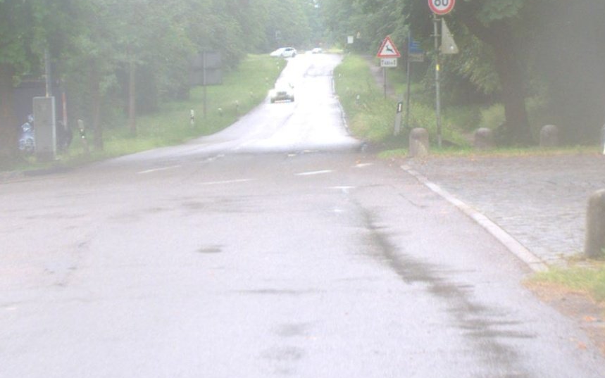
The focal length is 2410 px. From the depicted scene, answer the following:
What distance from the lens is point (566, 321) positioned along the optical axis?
14.4 m

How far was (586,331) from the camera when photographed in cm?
1392

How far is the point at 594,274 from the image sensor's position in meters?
16.8

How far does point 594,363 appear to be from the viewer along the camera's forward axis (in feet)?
40.6

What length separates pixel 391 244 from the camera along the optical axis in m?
20.6

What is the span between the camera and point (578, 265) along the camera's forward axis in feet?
57.2
